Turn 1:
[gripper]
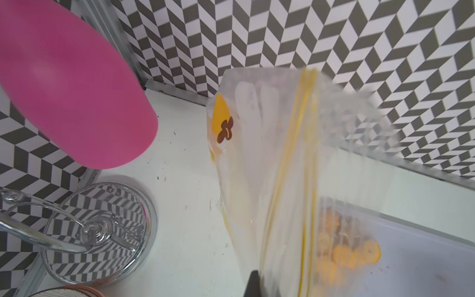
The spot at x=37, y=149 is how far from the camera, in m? Approximately 0.310 meters.
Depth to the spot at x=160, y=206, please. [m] 0.347 meters from the camera.
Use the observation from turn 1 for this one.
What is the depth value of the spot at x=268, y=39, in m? Approximately 0.312 meters.
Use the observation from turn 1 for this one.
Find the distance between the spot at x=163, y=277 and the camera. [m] Maybe 0.301 meters.
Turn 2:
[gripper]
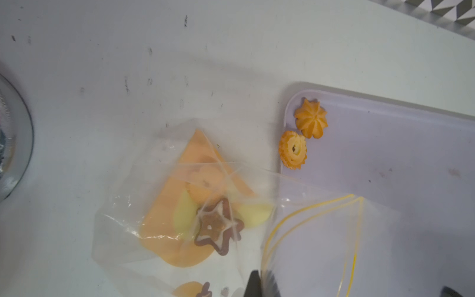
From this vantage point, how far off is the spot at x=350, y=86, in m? Depth: 0.270 meters.
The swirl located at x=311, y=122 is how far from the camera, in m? 0.241 meters from the camera.
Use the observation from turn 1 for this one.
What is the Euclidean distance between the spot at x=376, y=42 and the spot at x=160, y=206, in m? I'd say 0.404 meters.
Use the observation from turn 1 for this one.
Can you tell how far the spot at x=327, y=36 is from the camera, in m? Maybe 0.283 meters.
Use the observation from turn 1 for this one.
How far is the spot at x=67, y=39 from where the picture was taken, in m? Estimated at 0.137 meters.
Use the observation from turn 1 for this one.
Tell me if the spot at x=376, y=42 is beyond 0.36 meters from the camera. No.
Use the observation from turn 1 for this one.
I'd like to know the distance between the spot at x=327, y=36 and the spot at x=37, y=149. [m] Approximately 0.446 meters.
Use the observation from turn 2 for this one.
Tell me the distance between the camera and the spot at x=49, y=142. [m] That's 0.212 meters.
